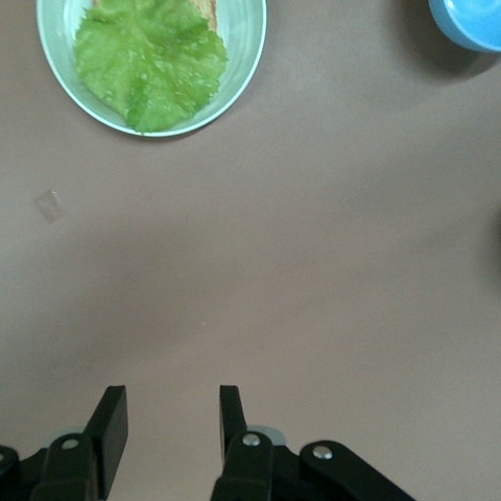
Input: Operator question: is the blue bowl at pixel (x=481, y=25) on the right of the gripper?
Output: yes
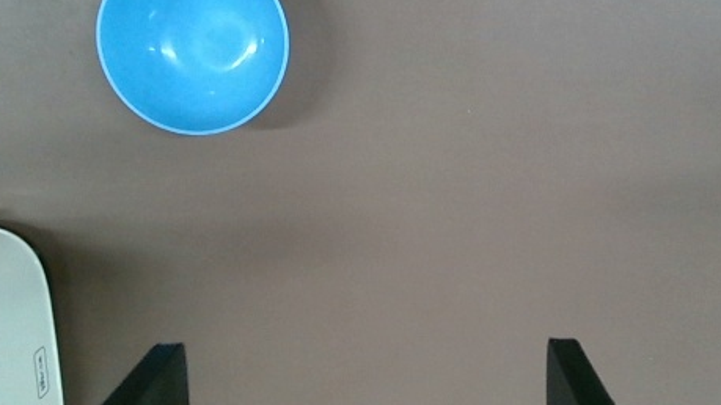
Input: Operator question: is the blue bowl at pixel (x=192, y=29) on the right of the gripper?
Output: no
